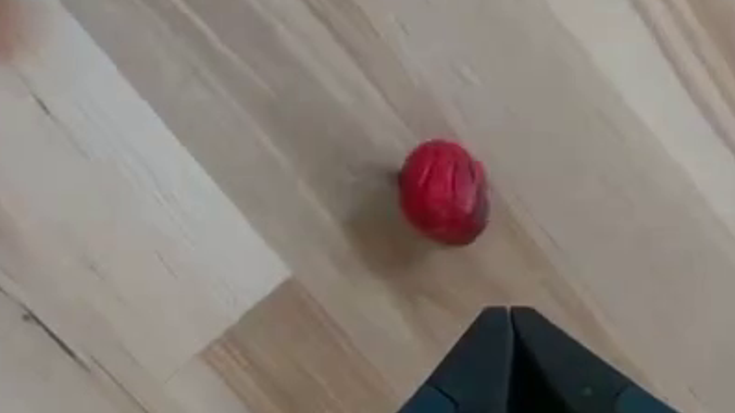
Estimate the distance from the camera to the spot at (415, 332).
a: 5.7 in b: 8.2 in
a: 5.7 in
depth of the spot at (447, 13)
a: 11.5 in b: 5.5 in c: 2.7 in d: 23.9 in
b: 5.5 in
Based on this photo, what's the distance between the spot at (452, 328) and the spot at (287, 0)?
a: 1.7 in b: 7.0 in c: 0.8 in d: 3.4 in
d: 3.4 in
Say the depth of the spot at (326, 297).
a: 2.7 in b: 5.8 in
b: 5.8 in
Depth reading at the spot at (189, 389)?
a: 4.3 in b: 6.1 in c: 3.1 in
b: 6.1 in
What is the direct line distance between the spot at (415, 332) and the spot at (326, 297)?
a: 0.5 in b: 0.9 in c: 0.3 in
b: 0.9 in
